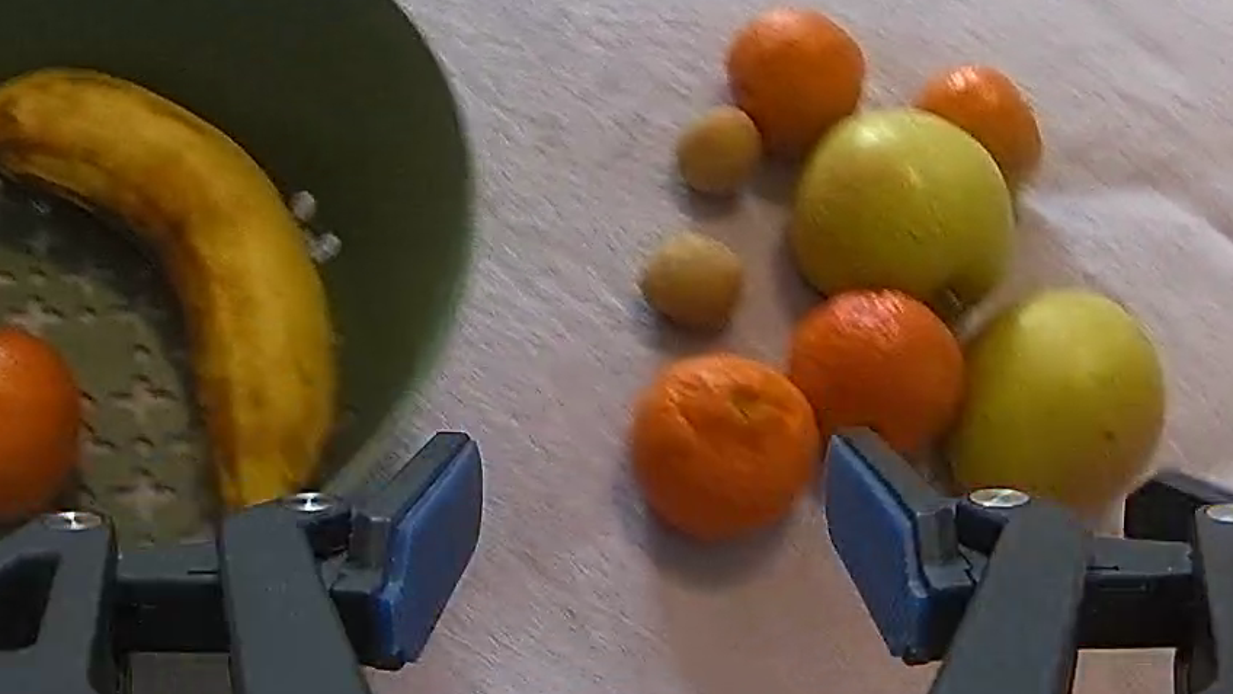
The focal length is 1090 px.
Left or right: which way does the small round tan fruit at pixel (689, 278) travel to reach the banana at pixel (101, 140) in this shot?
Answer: left
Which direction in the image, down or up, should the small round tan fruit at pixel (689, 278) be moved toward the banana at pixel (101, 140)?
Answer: up
